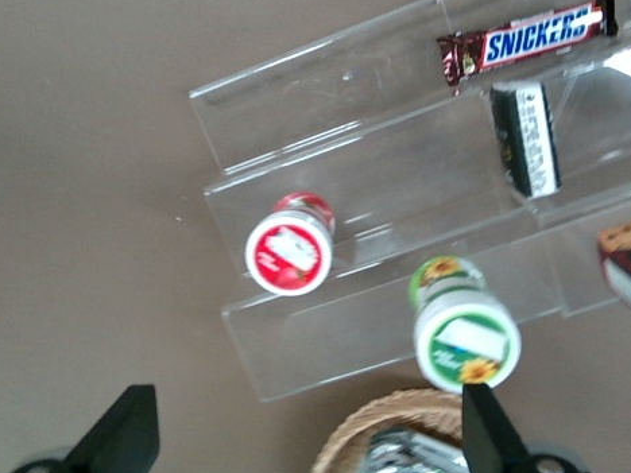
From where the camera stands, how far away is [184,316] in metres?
0.550

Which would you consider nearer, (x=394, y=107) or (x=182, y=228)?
(x=394, y=107)

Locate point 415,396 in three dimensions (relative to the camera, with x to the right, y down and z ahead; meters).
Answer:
(0.102, 0.161, 0.526)

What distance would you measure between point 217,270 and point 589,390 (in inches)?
15.91

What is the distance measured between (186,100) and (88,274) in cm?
20.9

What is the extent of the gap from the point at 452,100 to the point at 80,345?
0.458 m

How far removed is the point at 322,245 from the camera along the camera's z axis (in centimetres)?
33.6

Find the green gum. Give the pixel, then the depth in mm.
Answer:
[463, 337], 277 mm

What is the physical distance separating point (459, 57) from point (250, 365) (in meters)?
0.299

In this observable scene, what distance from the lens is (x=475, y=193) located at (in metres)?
0.479

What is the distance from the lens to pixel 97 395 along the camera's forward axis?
0.587 meters

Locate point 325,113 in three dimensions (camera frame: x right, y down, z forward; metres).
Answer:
(0.010, -0.114, 0.476)

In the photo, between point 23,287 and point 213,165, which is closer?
point 213,165

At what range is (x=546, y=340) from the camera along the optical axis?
52.1 cm

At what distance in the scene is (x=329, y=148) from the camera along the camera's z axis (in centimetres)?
48.3

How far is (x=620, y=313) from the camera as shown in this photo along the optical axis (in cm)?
50.5

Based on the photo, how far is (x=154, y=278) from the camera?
0.541m

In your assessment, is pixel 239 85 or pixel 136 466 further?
pixel 239 85
